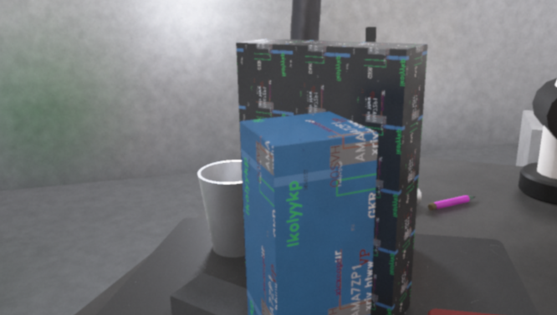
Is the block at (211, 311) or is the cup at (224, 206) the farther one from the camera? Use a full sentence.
Of the pair the block at (211, 311) and the cup at (224, 206), the one farther out is the cup.
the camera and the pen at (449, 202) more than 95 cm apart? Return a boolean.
false
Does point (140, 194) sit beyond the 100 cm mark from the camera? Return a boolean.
true
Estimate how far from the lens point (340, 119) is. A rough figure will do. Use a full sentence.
From the lens, point (340, 119) is about 35 cm away.
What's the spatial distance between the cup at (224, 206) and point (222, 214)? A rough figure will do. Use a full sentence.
In the real scene, the cup at (224, 206) and point (222, 214) are separated by 1 cm, point to point.
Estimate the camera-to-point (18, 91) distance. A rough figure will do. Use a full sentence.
From the lens, point (18, 91) is about 258 cm away.
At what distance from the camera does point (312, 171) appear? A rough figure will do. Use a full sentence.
From where the picture was taken, point (312, 171) is about 31 cm away.
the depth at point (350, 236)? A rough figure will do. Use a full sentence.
The distance from the camera to point (350, 236) is 33 cm.
